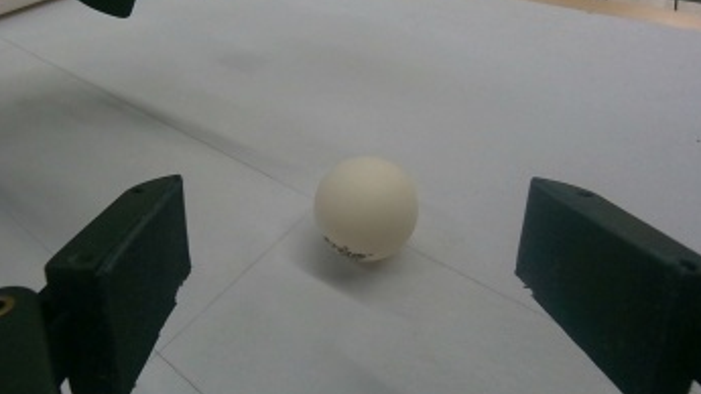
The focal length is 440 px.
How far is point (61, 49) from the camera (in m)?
0.338
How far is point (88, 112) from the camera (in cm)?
26.9
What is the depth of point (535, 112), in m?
0.252
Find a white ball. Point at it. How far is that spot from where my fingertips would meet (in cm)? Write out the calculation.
Where the fingertips would meet: pixel (347, 206), depth ≈ 11.2 cm
White ball: pixel (364, 193), depth ≈ 15.6 cm
Ahead = object depth − fingertip depth = 15.6 − 11.2 = 4.4 cm
Right of the fingertips ≈ 1.0 cm
Down from the fingertips ≈ -0.2 cm
Distance = √(ahead² + right² + down²) = √(4.4² + 1.0² + (-0.2)²) = 4.5 cm
